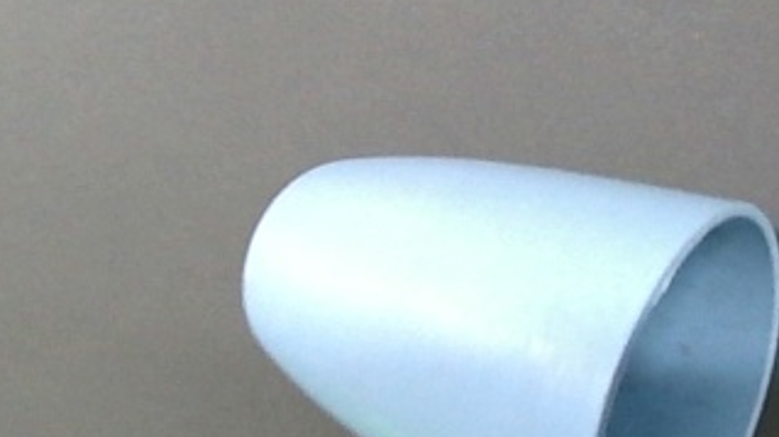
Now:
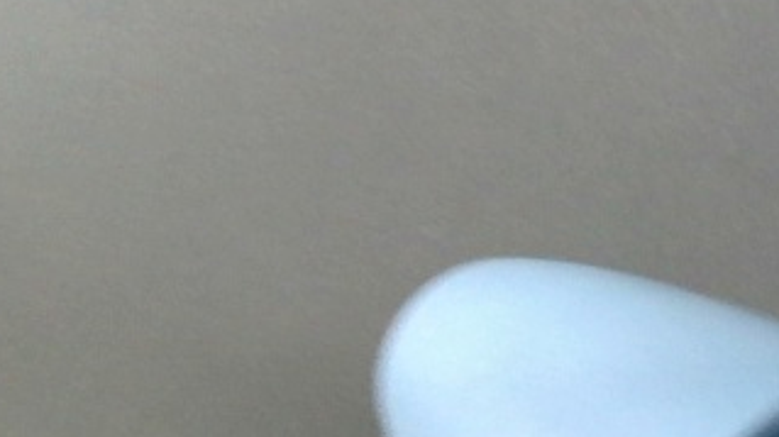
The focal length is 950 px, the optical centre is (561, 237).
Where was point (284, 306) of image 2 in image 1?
[197, 192]
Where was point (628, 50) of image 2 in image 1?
out of view
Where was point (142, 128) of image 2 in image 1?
[44, 31]
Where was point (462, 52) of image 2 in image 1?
out of view
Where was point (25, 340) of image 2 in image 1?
out of view
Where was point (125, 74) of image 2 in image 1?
out of view
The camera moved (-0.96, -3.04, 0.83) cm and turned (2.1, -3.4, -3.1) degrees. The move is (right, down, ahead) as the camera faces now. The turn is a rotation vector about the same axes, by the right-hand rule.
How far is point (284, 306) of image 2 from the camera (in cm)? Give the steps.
Match in image 1: (197, 192)
Lens distortion: small
With the camera's turn undone = (197, 192) rotated by (-2.1, 3.4, 3.1) degrees = (263, 210)
Shift in y = 210 - 306 = -96 px
Pixels from centre = 210 - 237 = -27 px
Depth = (focal length * move down - pixels from centre * move ahead) / shift = (950 * (-3.04) - (-27) * 0.83) / (-96) = (-2888 - (-22.41)) / (-96) = -2865.59 / (-96) = 29.8 cm
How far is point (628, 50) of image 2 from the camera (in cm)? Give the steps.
Match in image 1: out of view, so can't triangulate
Depth by eye ≈ 22.5 cm
